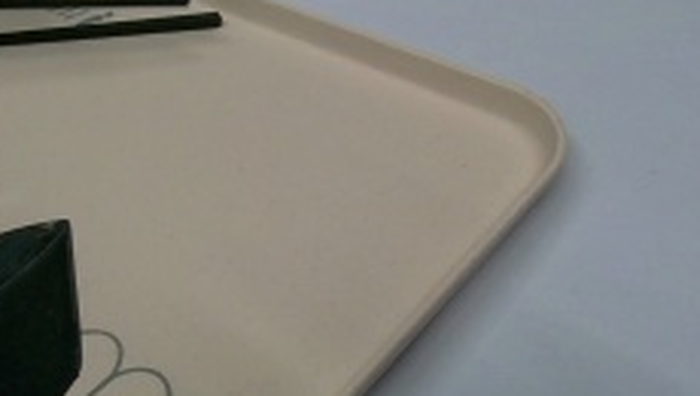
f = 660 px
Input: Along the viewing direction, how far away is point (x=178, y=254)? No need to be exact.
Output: 22cm
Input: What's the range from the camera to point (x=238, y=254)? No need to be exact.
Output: 22cm
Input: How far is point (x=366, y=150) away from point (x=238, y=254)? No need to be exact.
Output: 6cm
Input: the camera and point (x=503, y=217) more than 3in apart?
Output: Yes
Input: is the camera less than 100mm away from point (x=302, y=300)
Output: No
